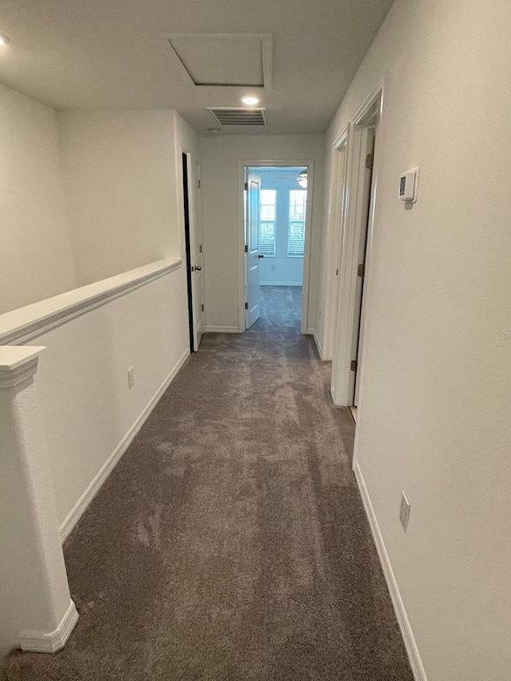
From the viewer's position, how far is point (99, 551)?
66.9 inches

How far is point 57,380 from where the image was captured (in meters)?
1.68

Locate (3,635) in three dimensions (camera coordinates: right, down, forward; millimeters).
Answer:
(-844, 989, 1316)

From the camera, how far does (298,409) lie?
2.97 metres

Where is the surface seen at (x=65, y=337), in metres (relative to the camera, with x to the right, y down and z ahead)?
(-0.85, -0.01, 1.73)

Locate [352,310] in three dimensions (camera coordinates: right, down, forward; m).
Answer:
(0.72, -0.22, 2.79)

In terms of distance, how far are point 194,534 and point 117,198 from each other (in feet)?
10.00

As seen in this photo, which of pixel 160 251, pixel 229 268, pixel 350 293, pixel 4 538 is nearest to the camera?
pixel 4 538

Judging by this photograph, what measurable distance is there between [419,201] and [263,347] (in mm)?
3221

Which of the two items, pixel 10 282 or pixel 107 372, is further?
pixel 10 282

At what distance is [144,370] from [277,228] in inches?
226

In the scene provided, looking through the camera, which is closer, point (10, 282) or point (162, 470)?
point (162, 470)

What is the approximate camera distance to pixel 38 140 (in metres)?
3.18

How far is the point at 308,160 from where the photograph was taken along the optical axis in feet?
14.3

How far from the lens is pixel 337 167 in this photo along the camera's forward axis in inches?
135

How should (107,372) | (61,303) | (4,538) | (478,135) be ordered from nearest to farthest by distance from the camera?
1. (478,135)
2. (4,538)
3. (61,303)
4. (107,372)

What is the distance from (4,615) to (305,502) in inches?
50.9

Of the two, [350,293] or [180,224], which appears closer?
[350,293]

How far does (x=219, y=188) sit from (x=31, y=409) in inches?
156

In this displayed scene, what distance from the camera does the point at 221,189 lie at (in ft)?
14.9

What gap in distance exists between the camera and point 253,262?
199 inches

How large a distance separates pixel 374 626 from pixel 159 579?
840 mm

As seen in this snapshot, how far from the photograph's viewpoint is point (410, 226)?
53.8 inches
